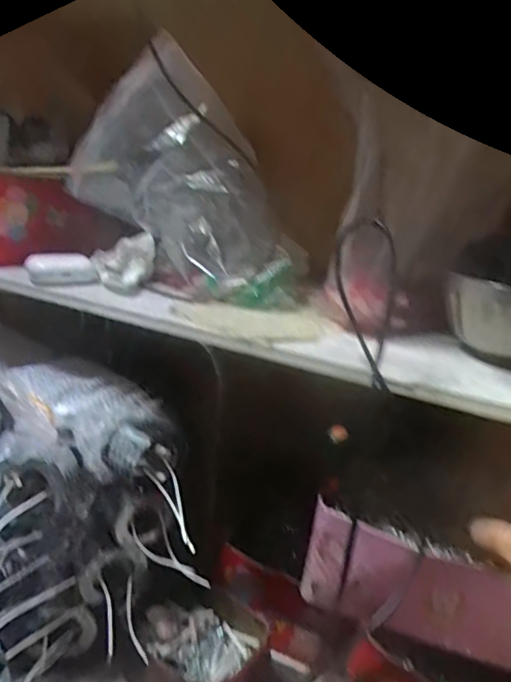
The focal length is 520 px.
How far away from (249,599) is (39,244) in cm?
43.7

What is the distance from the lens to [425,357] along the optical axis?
374mm

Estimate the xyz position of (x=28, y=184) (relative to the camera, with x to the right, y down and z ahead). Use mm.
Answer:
(-230, -159, 531)

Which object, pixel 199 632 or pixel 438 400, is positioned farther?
pixel 199 632

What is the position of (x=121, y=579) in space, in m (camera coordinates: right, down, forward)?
(-0.113, 0.201, 0.440)

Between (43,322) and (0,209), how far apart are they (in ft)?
0.546

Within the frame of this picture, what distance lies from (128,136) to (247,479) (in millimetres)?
346

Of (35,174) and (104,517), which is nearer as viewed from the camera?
(104,517)

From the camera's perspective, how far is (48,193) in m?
0.563

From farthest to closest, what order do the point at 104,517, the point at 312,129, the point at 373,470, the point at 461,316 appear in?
1. the point at 312,129
2. the point at 373,470
3. the point at 104,517
4. the point at 461,316

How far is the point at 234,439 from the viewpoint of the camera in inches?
19.68

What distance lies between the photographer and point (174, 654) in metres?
0.427

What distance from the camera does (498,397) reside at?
32.1 centimetres

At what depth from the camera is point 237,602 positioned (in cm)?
47.4

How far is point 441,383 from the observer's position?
0.333 m

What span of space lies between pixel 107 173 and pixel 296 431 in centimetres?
31.4

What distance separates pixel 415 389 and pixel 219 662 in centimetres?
29.1

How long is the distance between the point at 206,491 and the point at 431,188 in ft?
1.056

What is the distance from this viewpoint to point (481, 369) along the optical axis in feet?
1.194

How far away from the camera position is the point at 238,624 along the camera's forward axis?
0.473m

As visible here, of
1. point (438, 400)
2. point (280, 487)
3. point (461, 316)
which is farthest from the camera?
point (280, 487)

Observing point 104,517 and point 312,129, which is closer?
point 104,517

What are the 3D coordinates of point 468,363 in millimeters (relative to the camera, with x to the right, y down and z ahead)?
(150, 16, 370)
